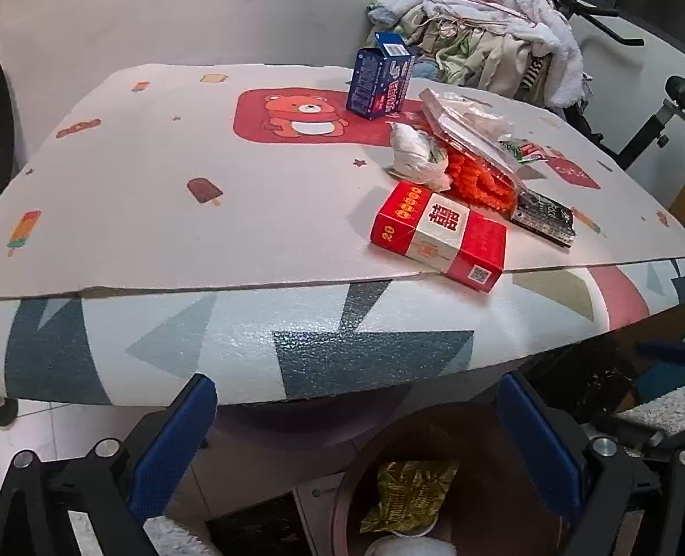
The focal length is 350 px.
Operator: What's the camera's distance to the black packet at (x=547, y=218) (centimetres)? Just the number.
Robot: 26.9
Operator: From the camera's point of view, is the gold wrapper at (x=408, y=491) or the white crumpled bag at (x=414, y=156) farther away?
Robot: gold wrapper
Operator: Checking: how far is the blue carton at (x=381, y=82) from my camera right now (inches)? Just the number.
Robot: 14.0
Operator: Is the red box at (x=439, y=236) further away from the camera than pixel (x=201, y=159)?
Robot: no
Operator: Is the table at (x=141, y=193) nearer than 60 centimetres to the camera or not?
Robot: yes
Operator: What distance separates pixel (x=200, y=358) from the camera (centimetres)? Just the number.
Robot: 16.8
